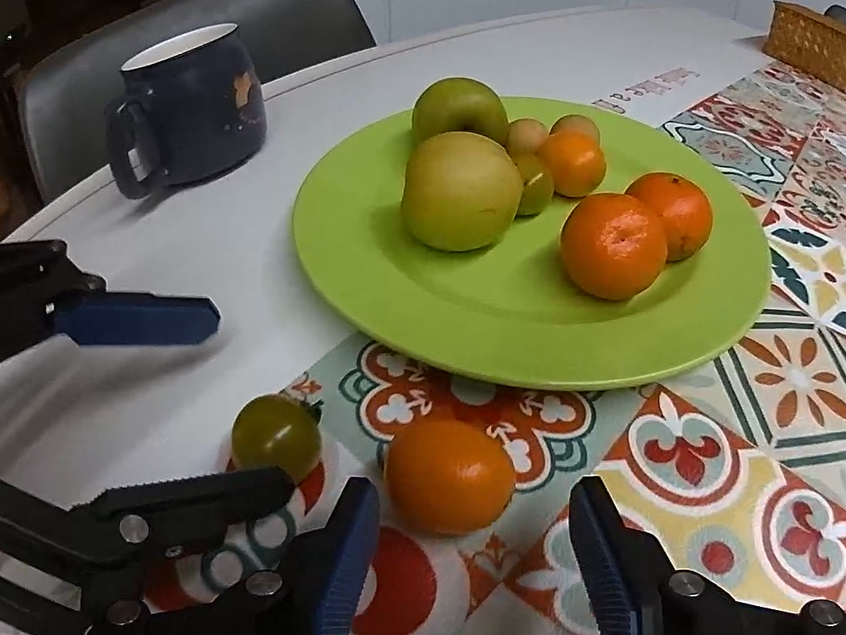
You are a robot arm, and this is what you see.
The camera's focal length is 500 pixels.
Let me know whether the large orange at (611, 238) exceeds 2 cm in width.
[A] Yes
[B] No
[A] Yes
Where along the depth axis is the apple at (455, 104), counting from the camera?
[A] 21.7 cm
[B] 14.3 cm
[A] 21.7 cm
